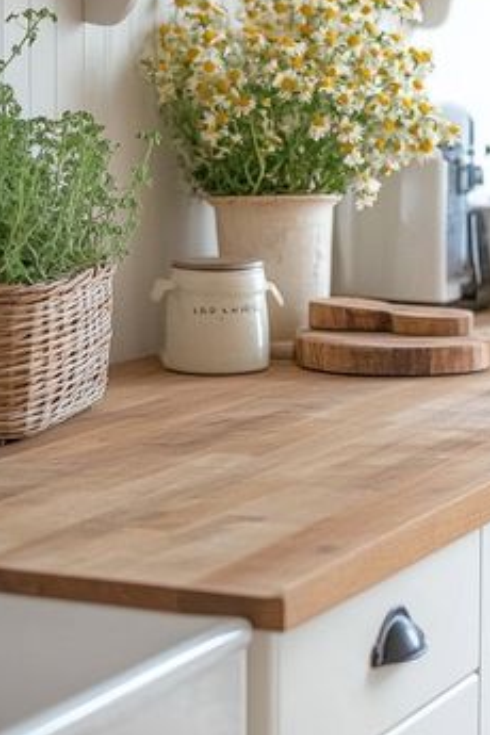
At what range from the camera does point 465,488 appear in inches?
79.6

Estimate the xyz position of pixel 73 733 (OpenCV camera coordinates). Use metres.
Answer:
(-0.11, 0.24, 1.46)

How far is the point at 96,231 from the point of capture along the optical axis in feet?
7.68

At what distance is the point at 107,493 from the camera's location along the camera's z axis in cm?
201

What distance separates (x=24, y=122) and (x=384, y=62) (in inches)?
27.5

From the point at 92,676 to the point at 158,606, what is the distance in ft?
0.29

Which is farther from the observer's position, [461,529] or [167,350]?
[167,350]

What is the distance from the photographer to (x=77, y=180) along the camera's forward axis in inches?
90.2

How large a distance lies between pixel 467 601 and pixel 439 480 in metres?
0.12

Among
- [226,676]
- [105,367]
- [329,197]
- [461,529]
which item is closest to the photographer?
[226,676]

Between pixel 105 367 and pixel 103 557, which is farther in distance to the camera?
pixel 105 367

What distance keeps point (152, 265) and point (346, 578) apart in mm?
1148

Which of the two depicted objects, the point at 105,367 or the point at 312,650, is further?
the point at 105,367

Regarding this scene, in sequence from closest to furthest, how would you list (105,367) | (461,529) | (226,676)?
1. (226,676)
2. (461,529)
3. (105,367)

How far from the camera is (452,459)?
7.12 ft

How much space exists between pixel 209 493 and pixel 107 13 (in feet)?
2.75

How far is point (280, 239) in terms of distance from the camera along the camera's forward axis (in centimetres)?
286

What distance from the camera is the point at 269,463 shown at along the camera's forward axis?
216cm

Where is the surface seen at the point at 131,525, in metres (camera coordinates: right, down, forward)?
(-0.10, 0.14, 1.88)

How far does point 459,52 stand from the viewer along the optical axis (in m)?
3.67

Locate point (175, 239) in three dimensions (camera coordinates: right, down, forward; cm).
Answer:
(-9, -17, 291)

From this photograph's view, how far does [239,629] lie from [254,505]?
320 millimetres

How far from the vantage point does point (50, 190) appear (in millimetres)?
2294
